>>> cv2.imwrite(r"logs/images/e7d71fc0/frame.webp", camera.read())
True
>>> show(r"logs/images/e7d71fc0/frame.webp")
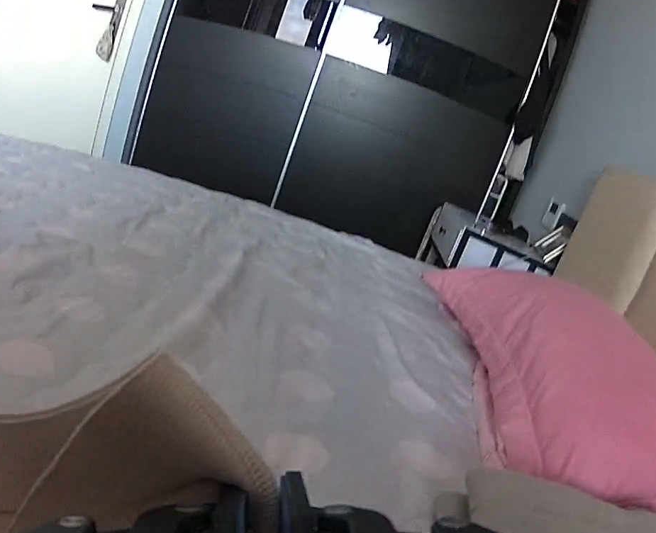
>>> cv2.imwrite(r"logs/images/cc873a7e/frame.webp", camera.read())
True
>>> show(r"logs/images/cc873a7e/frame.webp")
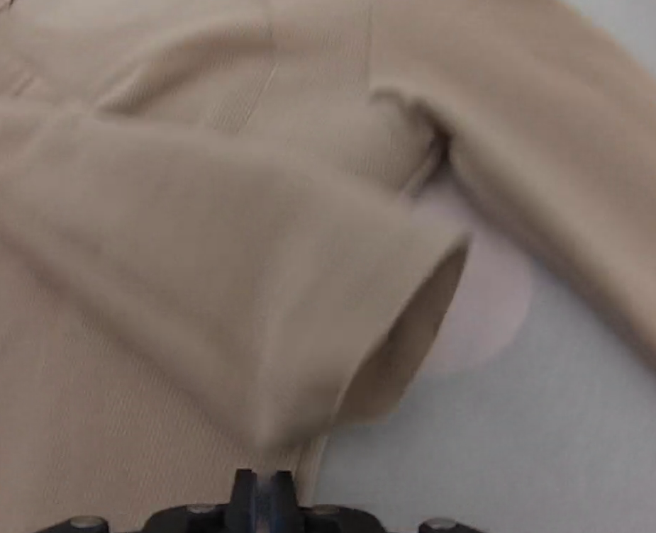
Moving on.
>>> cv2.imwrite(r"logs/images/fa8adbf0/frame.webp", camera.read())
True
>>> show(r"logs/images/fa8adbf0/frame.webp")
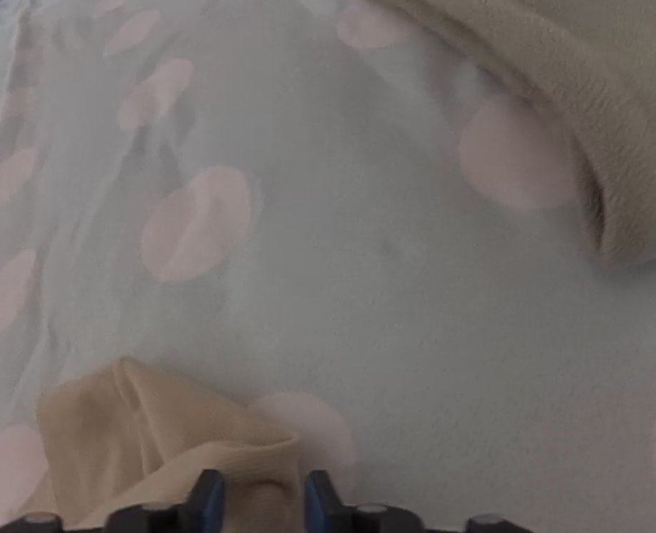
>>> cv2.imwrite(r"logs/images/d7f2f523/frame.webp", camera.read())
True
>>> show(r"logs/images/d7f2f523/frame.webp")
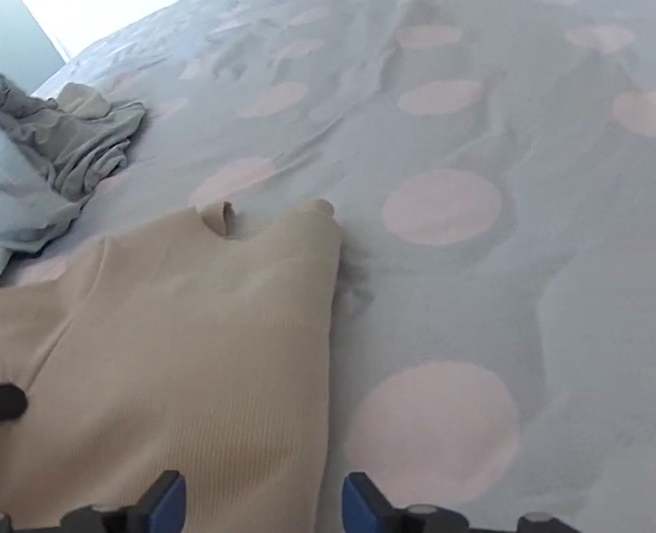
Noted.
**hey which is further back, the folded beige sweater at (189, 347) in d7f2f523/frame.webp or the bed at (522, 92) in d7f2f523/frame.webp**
the bed

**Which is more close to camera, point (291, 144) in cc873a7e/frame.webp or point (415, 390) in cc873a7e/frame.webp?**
point (415, 390) in cc873a7e/frame.webp

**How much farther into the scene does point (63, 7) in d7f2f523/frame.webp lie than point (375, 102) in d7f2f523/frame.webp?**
~1.82 m

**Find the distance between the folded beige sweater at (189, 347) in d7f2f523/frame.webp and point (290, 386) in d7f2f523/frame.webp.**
~0.05 m

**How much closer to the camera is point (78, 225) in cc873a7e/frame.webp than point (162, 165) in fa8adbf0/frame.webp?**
0.14 m

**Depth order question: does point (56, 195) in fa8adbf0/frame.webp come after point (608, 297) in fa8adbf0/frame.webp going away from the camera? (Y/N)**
Y

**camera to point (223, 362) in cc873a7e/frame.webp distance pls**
~0.16 m

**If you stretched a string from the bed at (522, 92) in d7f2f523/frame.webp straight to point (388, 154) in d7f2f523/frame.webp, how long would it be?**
~0.13 m

